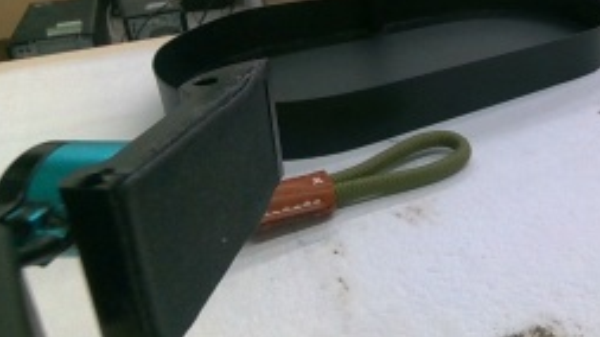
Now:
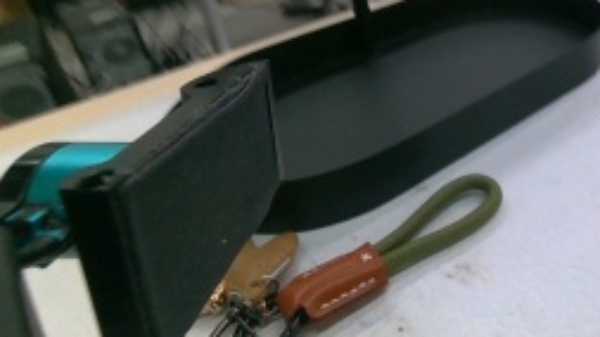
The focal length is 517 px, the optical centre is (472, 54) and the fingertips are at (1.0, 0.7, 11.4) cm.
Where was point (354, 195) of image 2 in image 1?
[323, 132]
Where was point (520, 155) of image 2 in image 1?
[500, 126]
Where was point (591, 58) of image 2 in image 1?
[594, 55]
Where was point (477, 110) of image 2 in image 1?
[462, 75]
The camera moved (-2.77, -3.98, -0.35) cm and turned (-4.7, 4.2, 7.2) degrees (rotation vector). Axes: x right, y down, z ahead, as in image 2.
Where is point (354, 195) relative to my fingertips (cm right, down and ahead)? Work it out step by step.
Match in image 1: (323, 132)
Lens distortion: small
Without the rotation = (323, 132) rotated by (4.7, -4.2, -7.2) degrees = (291, 111)
Parallax in y = 111 - 195 = -84 px
Pixels from centre = 111 - 54 = 57 px
Depth = (focal length * move down - pixels from centre * move ahead) / parallax = (517 * (-3.98) - 57 * (-0.35)) / (-84) = (-2057.66 - (-19.95)) / (-84) = -2037.71 / (-84) = 24.3 cm
Right of the camera = (x - centre x) * depth / focal length = (354 - 472) * 24.3 / 517 = -5.5 cm
Down from the camera = (y - centre y) * depth / focal length = (195 - 54) * 24.3 / 517 = 6.6 cm
From the fingertips = (right, down, depth) - fingertips = (-5.5, 6.6, 24.3) - (1.0, 0.7, 11.4) = (-6.5, 5.9, 12.9) cm
Between the fingers? no
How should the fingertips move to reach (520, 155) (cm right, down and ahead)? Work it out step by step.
Match in image 1: (500, 126)
Lens distortion: small
Without the rotation = (500, 126) rotated by (4.7, -4.2, -7.2) degrees = (468, 82)
Parallax in y = 82 - 155 = -73 px
Pixels from centre = 82 - 54 = 28 px
Depth = (focal length * move down - pixels from centre * move ahead) / parallax = (517 * (-3.98) - 28 * (-0.35)) / (-73) = (-2057.66 - (-9.8)) / (-73) = -2047.86 / (-73) = 28.1 cm
Right of the camera = (x - centre x) * depth / focal length = (520 - 472) * 28.1 / 517 = 2.6 cm
Down from the camera = (y - centre y) * depth / focal length = (155 - 54) * 28.1 / 517 = 5.5 cm
From the fingertips = (right, down, depth) - fingertips = (2.6, 5.5, 28.1) - (1.0, 0.7, 11.4) = (1.6, 4.8, 16.7) cm
Between the fingers? no
